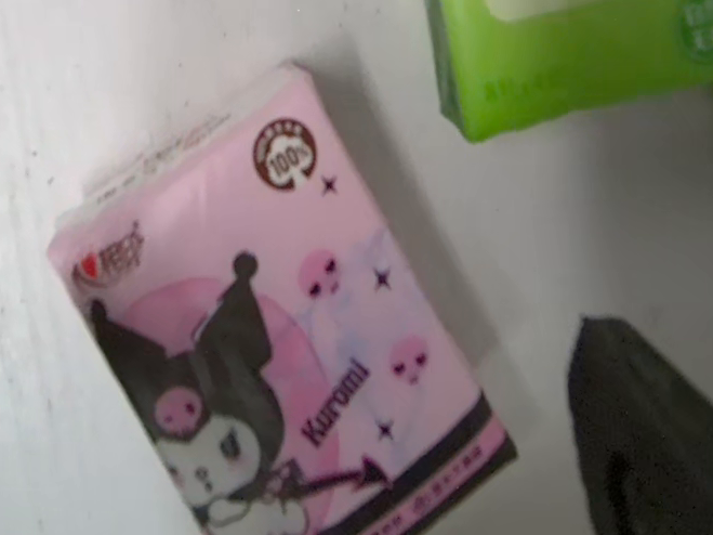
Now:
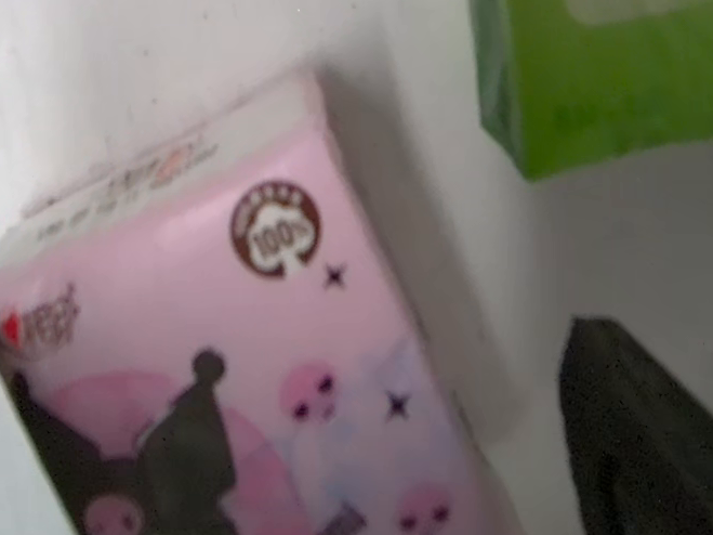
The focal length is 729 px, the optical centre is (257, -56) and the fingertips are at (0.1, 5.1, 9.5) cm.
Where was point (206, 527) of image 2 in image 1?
[250, 399]
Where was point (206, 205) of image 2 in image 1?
[232, 145]
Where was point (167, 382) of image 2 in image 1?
[215, 283]
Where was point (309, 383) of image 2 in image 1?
[319, 267]
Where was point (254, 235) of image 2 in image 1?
[270, 160]
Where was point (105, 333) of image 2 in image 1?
[165, 253]
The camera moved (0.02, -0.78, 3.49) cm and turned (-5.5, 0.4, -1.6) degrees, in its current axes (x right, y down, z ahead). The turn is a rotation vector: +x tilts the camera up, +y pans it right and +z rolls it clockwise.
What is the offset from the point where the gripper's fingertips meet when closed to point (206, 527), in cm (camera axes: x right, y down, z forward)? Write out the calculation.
Match in image 1: (250, 399)
Lens distortion: small
Without the rotation = (250, 399) rotated by (5.5, -0.4, 1.6) degrees = (234, 307)
Shift in y = 307 - 527 = -220 px
Pixels from centre = 307 - (-56) = 363 px
Depth = (focal length * move down - pixels from centre * move ahead) / shift = (729 * (-0.78) - 363 * 3.49) / (-220) = (-568.62 - 1266.87) / (-220) = -1835.49 / (-220) = 8.3 cm
Right of the camera: about -0.6 cm
Down from the camera: about 6.3 cm
Offset = (right, down, depth) - fingertips = (-0.6, 6.3, 8.3) - (0.1, 5.1, 9.5) = (-0.7, 1.2, -1.2) cm
Between the fingers? yes
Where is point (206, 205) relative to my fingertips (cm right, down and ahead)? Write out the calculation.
Match in image 1: (232, 145)
Lens distortion: small
Without the rotation = (232, 145) rotated by (5.5, -0.4, 1.6) degrees = (223, 71)
Shift in y = 71 - 205 = -134 px
Pixels from centre = 71 - (-56) = 127 px
Depth = (focal length * move down - pixels from centre * move ahead) / shift = (729 * (-0.78) - 127 * 3.49) / (-134) = (-568.62 - 443.23) / (-134) = -1011.85 / (-134) = 7.6 cm
Right of the camera: about -0.5 cm
Down from the camera: about 2.5 cm
Offset = (right, down, depth) - fingertips = (-0.5, 2.5, 7.6) - (0.1, 5.1, 9.5) = (-0.6, -2.6, -1.9) cm
Between the fingers? no
